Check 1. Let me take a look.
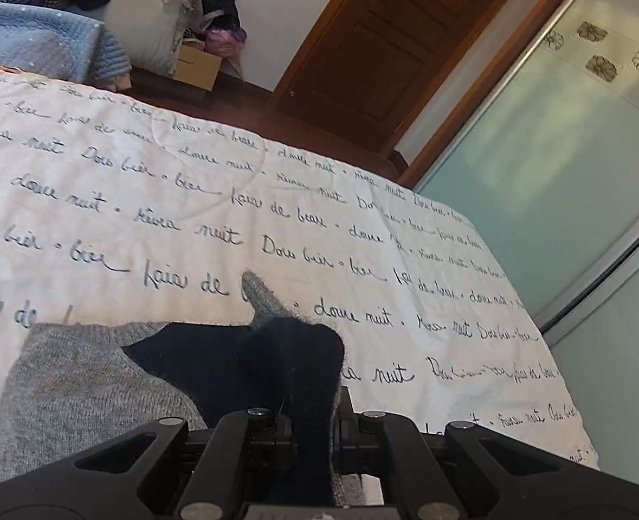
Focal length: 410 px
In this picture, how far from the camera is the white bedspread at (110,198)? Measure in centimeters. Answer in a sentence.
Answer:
In camera coordinates, the white bedspread at (110,198) has a depth of 32.7 cm.
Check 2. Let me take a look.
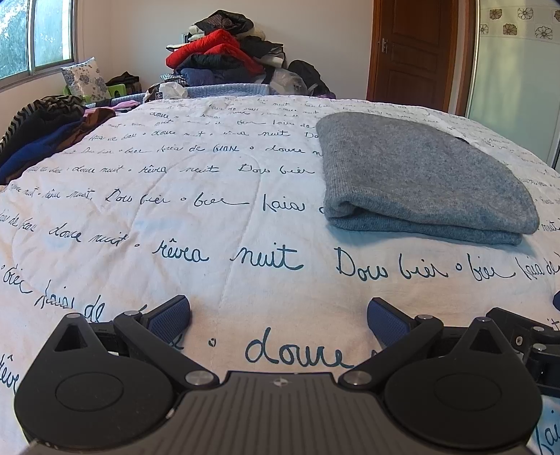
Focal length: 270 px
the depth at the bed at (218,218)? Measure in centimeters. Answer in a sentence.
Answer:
From the viewpoint of this photo, the bed at (218,218) is 20.4 cm away.
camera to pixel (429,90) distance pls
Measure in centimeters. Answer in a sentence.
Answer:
From the lens, pixel (429,90) is about 213.7 cm away.
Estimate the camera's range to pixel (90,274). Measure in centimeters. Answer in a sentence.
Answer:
Seen from the camera, pixel (90,274) lies at a depth of 14.6 cm.
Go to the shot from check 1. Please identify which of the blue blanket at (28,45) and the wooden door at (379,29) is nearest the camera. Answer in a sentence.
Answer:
Weighing the blue blanket at (28,45) against the wooden door at (379,29) for camera distance, the nearer is the blue blanket.
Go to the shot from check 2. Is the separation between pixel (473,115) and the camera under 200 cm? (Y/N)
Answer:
Y
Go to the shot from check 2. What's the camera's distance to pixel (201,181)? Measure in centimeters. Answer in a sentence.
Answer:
Pixel (201,181) sits 25.9 cm from the camera.
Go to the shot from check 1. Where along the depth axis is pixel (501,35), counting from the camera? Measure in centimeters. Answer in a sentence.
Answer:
The distance from the camera to pixel (501,35) is 200.9 cm.
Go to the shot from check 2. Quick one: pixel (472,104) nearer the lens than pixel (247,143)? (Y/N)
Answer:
N
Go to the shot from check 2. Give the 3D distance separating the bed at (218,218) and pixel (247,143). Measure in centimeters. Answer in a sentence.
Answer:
Pixel (247,143) lies at a distance from the bed at (218,218) of about 17.7 cm.
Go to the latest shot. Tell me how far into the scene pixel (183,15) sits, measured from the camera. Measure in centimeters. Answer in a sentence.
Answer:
The distance between the camera and pixel (183,15) comes out to 183.8 cm.
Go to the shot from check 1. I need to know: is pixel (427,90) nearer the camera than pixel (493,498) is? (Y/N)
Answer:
N
